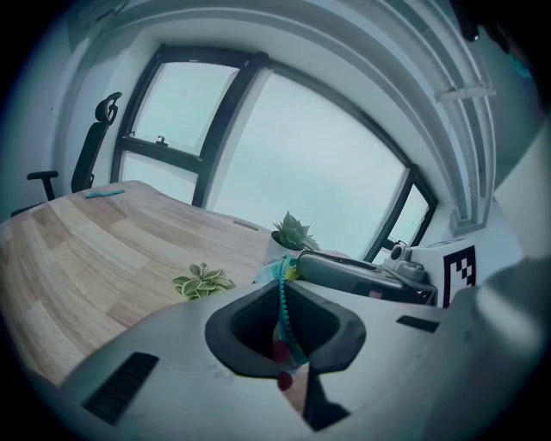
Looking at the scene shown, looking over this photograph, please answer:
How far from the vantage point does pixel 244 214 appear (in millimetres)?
959

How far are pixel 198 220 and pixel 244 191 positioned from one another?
0.496 meters

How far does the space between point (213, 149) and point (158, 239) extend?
2.125 feet

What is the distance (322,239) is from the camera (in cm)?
111.2

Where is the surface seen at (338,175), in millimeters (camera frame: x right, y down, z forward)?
(474, -339, 934)

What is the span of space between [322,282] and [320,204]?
0.948m

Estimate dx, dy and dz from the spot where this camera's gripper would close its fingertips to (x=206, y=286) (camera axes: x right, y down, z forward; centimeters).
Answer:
(-11.8, 5.1, 6.1)

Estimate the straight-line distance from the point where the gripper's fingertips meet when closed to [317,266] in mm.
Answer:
32

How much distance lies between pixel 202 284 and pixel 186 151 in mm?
968

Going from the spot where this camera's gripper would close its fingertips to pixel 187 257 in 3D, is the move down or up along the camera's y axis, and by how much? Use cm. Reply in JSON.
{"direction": "down", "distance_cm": 4.3}

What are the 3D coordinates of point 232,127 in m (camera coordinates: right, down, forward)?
(-0.296, -0.601, 0.724)

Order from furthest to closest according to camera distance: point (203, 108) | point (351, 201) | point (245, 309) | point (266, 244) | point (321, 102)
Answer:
point (351, 201)
point (321, 102)
point (203, 108)
point (266, 244)
point (245, 309)

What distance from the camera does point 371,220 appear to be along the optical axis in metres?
1.110

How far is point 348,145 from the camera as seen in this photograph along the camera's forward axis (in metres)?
0.863

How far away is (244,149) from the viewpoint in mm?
810

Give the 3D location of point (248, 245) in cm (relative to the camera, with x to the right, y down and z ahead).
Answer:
(-10.6, 9.5, 45.2)

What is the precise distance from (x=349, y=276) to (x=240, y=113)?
1.014 m

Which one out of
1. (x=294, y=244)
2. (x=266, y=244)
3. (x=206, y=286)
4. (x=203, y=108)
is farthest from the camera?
(x=203, y=108)

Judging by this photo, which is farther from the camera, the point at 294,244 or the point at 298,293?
the point at 294,244

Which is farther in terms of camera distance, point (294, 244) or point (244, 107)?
point (244, 107)

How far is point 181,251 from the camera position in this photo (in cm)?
28.2

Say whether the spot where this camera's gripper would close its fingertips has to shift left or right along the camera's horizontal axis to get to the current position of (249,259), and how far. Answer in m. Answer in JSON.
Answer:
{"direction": "left", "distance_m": 0.096}

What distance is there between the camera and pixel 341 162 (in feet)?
2.960

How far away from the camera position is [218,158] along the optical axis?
0.758m

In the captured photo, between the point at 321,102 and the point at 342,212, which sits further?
the point at 342,212

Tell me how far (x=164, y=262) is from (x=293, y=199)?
85.5 cm

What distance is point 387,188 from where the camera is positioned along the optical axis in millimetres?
1017
